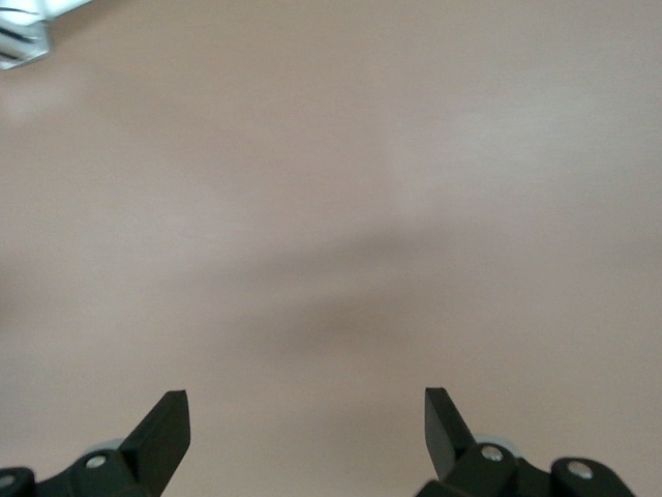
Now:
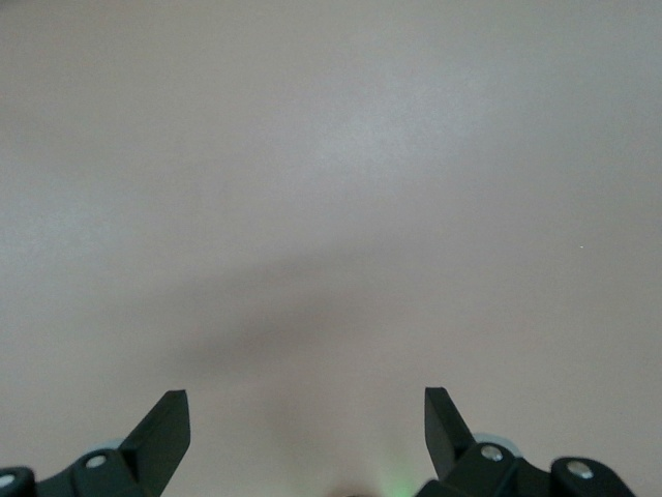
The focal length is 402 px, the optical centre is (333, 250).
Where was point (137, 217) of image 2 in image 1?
[309, 250]
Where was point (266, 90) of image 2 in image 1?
[523, 65]
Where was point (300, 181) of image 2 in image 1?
[565, 209]
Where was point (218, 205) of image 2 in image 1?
[428, 239]
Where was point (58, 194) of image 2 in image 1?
[211, 213]
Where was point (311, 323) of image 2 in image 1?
[557, 428]
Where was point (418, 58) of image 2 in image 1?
out of view
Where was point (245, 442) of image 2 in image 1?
out of view
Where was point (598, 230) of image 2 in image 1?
out of view
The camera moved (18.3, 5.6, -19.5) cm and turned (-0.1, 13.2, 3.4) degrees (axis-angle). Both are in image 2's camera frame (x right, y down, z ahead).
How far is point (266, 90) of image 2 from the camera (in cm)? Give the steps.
Same point in image 1: (523, 65)
Lens distortion: small
With the camera's turn undone = (523, 65) rotated by (0.1, -13.2, -3.4) degrees = (409, 70)
Disparity in x = 409 - 266 = 143 px
Pixels from centre = 409 - 333 = 76 px
Depth = (focal length * move right - pixels from centre * move ahead) / disparity = (402 * 18.3 - 76 * (-19.5)) / 143 = (7356.6 - (-1482)) / 143 = 8838.6 / 143 = 61.8 cm
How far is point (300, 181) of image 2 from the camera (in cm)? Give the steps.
Same point in image 1: (565, 209)
Lens distortion: small
With the camera's turn undone = (565, 209) rotated by (0.1, -13.2, -3.4) degrees = (452, 202)
Disparity in x = 452 - 300 = 152 px
Pixels from centre = 452 - 333 = 119 px
Depth = (focal length * move right - pixels from centre * move ahead) / disparity = (402 * 18.3 - 119 * (-19.5)) / 152 = (7356.6 - (-2320.5)) / 152 = 9677.1 / 152 = 63.7 cm
